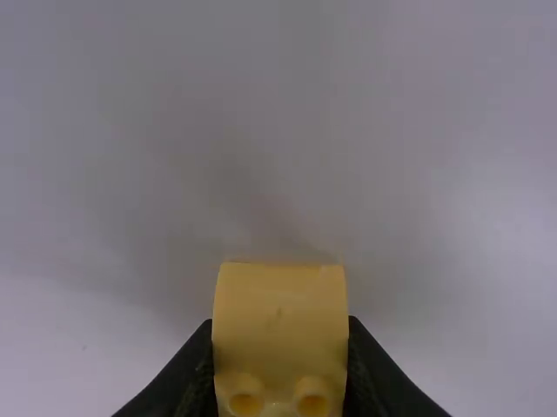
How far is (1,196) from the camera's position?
0.082 metres

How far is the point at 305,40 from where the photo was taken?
0.063 metres

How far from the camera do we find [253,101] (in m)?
0.069

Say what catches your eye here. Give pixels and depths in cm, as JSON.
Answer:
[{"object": "yellow brick", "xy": [280, 304], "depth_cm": 8.0}]

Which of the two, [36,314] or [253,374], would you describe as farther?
[36,314]

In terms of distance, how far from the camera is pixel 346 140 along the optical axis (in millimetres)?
73

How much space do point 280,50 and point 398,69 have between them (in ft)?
0.075

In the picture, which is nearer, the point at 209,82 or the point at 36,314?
the point at 209,82

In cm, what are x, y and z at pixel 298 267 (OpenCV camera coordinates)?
(0.5, 1.4, 9.0)

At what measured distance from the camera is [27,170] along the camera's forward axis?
0.257ft

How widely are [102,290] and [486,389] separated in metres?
0.131

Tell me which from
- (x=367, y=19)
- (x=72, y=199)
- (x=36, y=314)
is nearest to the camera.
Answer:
(x=367, y=19)

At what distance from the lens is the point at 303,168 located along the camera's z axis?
0.077 m

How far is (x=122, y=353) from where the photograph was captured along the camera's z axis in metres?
0.112

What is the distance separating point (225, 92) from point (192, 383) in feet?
0.194

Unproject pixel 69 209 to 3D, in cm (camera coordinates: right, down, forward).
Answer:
(-5.2, -0.1, 8.4)

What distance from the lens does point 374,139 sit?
73 millimetres

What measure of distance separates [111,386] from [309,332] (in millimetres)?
88
